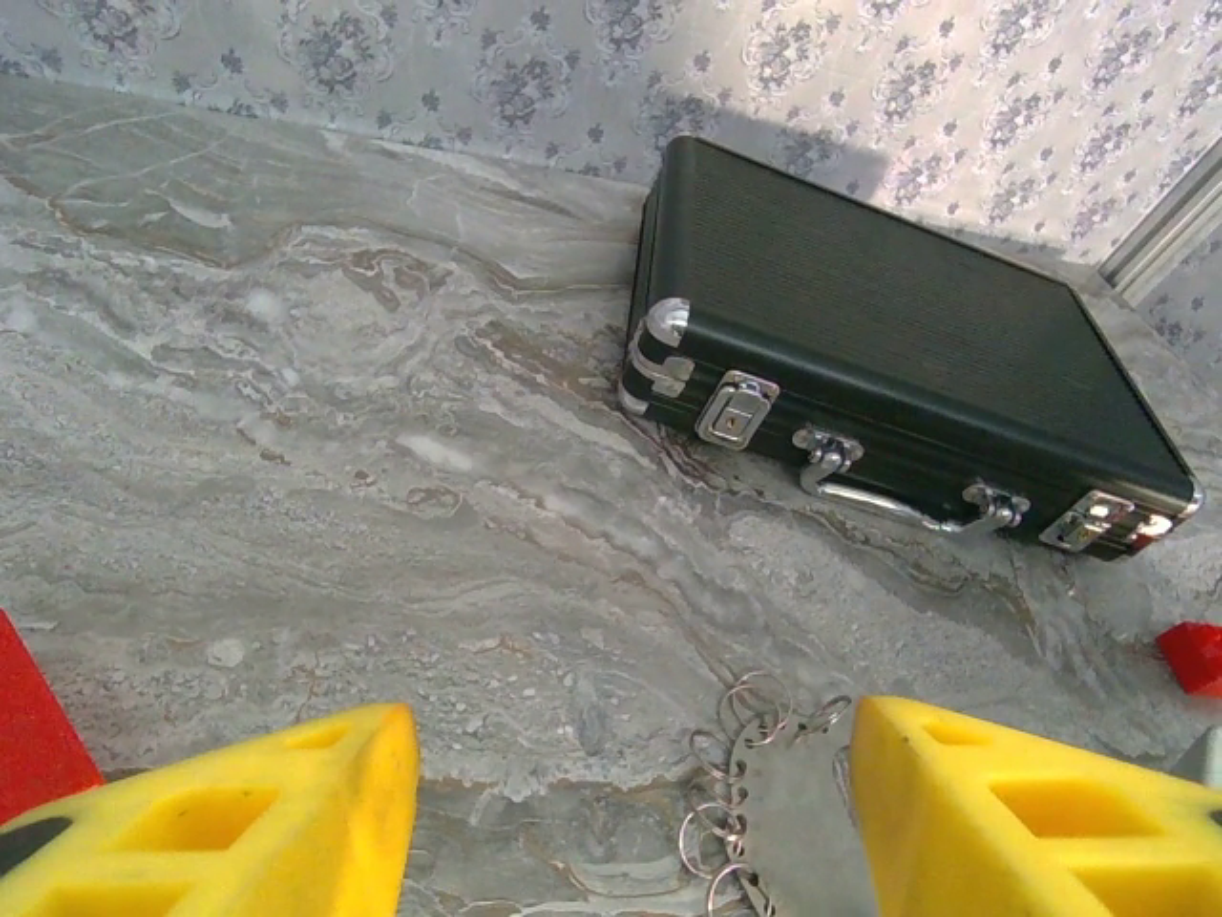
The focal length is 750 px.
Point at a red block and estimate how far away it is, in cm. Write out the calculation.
Position in the image: (1190, 648)
Edges: (1189, 623), (1189, 692)
Span in pixels = 692 - 623 = 69 px
Actual span ≈ 3.4 cm
Distance = focal length × actual span / span in pixels = 750 × 3.4 / 69 = 37.0 cm
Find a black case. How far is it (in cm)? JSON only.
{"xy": [944, 390], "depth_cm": 35.3}
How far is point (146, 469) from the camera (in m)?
0.271
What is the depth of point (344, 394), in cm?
32.4
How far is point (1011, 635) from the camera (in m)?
0.362
